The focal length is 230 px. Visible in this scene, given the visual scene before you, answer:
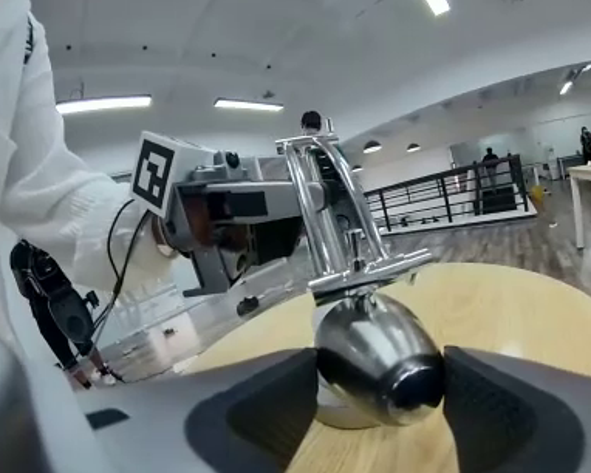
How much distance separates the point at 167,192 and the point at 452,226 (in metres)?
4.01

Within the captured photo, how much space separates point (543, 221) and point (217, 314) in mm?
4493

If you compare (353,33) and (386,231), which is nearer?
(353,33)

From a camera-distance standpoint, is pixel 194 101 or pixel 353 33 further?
pixel 194 101

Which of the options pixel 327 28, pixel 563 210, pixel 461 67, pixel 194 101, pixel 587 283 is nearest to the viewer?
pixel 587 283

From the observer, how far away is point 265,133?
17.058 feet

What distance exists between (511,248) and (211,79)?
5152 millimetres

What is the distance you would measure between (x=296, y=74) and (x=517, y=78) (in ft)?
13.10

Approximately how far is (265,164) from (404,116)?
10.278 ft

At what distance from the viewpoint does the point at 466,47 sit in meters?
2.27

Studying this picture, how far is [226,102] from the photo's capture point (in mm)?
3393

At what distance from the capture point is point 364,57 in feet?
11.76

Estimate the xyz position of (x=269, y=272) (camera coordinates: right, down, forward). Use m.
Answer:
(-0.504, 0.697, 4.663)

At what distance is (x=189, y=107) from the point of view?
164.85 inches

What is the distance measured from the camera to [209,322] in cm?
291.8

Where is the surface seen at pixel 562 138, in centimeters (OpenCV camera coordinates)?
(555.6, -228.5, 265.8)

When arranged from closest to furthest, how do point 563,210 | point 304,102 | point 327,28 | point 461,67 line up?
point 563,210
point 461,67
point 327,28
point 304,102

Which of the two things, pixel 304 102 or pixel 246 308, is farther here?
pixel 304 102

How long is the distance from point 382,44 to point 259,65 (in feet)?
7.33

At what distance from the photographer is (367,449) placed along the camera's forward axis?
156mm

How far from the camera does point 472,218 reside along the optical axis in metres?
3.08

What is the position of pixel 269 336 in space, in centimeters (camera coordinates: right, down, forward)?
(-5.2, 17.9, 42.2)

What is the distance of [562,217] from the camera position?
173.1cm
